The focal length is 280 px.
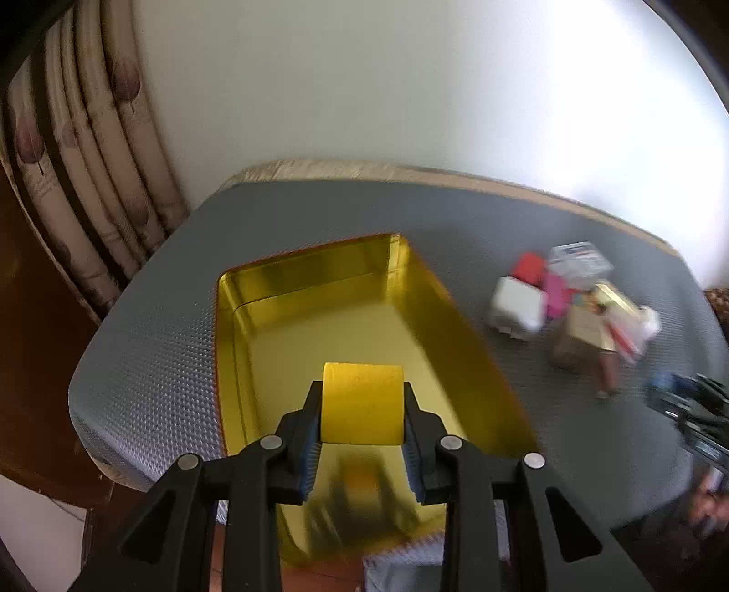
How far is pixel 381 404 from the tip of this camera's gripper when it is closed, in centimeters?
3.6

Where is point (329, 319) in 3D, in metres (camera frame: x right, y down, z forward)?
(-0.029, 0.004, 0.249)

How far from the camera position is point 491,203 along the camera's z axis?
39.4 centimetres

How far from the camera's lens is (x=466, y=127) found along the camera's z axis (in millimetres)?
421

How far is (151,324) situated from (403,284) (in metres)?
0.284

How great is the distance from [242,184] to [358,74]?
1.042 ft

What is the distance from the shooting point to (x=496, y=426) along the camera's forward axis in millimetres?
160

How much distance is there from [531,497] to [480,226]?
1.195 ft

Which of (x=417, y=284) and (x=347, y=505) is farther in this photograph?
(x=417, y=284)

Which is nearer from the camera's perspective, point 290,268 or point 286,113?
point 290,268

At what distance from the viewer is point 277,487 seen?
0.064 meters

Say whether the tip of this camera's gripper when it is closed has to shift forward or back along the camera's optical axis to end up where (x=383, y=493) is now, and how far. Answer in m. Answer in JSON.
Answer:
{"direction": "forward", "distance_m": 0.027}

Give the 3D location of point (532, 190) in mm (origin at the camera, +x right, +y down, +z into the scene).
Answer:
(337, -245, 445)

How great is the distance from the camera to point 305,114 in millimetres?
453

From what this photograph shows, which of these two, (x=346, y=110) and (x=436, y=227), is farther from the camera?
(x=346, y=110)

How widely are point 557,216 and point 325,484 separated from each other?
0.503 meters

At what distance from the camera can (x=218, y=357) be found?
0.187 metres

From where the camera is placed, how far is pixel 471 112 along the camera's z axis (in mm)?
395

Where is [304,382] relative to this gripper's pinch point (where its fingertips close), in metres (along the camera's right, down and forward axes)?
(-0.044, 0.017, 0.079)

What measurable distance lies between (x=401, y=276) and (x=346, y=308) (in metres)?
0.060

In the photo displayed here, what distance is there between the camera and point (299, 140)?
0.500m

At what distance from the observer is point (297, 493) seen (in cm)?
6.4

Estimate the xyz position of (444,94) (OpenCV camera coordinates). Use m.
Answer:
(0.149, -0.398, 0.381)

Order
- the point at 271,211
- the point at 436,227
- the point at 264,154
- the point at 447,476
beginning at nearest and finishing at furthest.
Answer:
the point at 447,476
the point at 436,227
the point at 271,211
the point at 264,154

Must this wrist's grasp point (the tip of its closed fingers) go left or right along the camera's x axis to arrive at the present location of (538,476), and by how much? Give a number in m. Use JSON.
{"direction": "right", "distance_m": 0.048}

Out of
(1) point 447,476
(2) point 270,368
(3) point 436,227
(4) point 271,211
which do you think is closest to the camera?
(1) point 447,476

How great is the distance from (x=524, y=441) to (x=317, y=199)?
1.365ft
